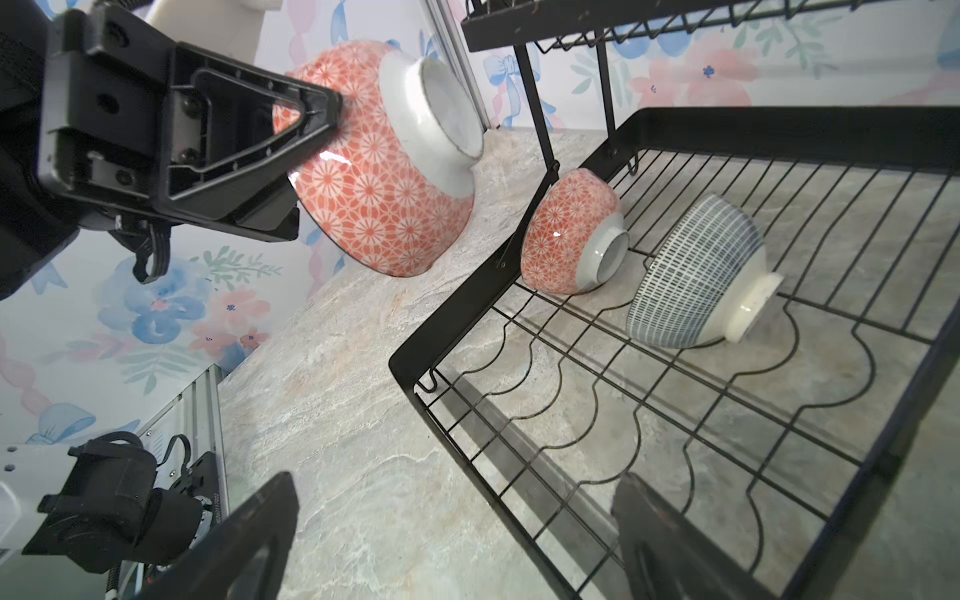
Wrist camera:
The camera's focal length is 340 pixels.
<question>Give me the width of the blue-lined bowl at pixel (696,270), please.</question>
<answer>2.9 inches.</answer>
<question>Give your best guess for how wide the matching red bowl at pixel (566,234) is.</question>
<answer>3.6 inches.</answer>
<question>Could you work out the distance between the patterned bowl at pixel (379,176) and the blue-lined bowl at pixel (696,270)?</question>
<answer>7.9 inches.</answer>
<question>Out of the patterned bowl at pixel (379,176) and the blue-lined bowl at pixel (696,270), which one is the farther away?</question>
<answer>The blue-lined bowl.</answer>
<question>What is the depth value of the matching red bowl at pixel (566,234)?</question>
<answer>11.1 inches.</answer>
